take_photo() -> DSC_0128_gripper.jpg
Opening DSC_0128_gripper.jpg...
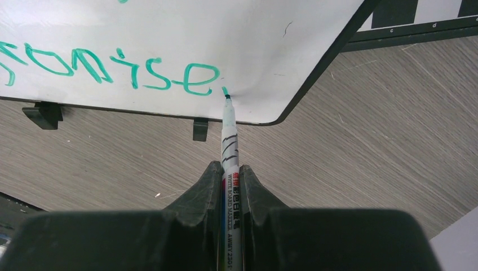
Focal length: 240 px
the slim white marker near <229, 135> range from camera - 144 millimeters
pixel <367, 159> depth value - 279 millimeters
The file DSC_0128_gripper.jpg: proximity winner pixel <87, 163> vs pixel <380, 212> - pixel <380, 212>
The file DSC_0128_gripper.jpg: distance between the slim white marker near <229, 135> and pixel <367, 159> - 208 millimeters
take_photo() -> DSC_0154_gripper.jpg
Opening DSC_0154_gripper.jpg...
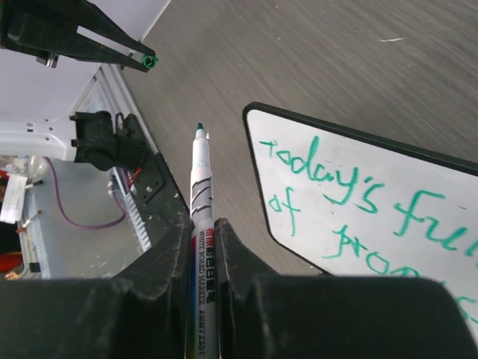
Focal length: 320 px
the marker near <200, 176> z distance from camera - 143 millimeters
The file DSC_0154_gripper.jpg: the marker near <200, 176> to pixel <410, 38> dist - 367 millimeters
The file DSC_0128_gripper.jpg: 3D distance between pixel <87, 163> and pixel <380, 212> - 297 millimeters
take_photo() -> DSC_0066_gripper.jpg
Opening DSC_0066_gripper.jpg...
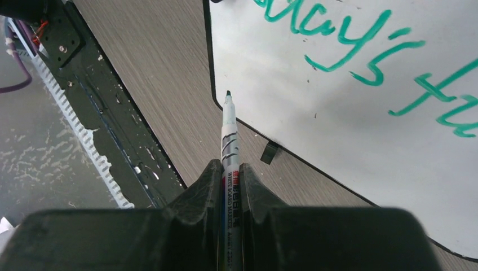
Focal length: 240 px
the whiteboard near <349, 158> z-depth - 217 millimeters
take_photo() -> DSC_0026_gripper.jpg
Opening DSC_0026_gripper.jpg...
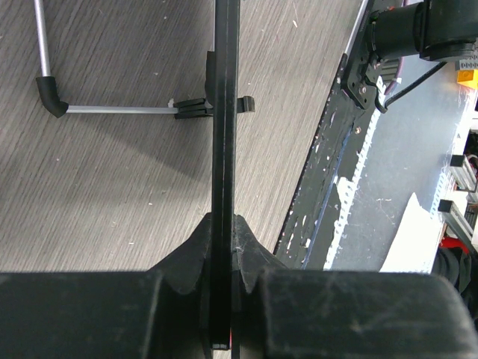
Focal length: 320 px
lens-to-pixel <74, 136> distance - 218 millimeters
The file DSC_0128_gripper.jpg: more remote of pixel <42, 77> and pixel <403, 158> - pixel <403, 158>
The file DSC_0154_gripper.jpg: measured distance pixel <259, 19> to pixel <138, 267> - 524 millimeters
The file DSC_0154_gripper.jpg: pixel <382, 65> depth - 406 millimeters
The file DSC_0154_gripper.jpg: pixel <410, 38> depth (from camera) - 392 millimeters
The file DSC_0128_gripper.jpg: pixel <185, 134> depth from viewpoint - 257 millimeters
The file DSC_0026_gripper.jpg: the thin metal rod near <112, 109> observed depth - 232 millimeters
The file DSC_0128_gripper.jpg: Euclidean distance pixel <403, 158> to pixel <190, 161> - 246 millimeters
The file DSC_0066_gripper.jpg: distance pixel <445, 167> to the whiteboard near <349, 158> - 67 millimeters
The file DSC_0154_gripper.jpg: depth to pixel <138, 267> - 84 millimeters
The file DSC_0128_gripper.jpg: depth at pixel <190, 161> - 271 millimeters
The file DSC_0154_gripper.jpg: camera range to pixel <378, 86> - 404 millimeters
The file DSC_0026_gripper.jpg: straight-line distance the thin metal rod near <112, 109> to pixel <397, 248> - 590 millimeters
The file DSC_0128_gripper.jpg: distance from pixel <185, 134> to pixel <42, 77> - 127 millimeters
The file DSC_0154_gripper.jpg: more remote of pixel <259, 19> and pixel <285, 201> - pixel <259, 19>
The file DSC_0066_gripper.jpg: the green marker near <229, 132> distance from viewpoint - 144 millimeters
